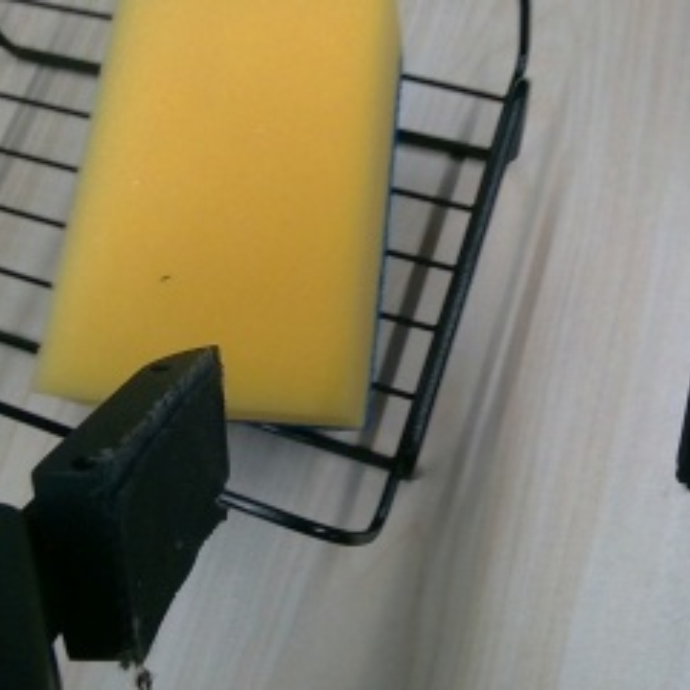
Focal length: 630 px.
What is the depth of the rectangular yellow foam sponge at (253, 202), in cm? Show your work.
Actual size ≈ 7.1 cm
Edge pixels: (79, 183), (384, 217)
Size in pixels = sqrt((384 - 79)^2 + (217 - 183)^2) = 307 px
Distance from the camera = focal length * actual size / size in pixels = 630 * 7.1 / 307 = 14.6 cm
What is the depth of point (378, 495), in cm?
18.6
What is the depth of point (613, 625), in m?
0.170
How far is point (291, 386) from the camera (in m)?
0.128
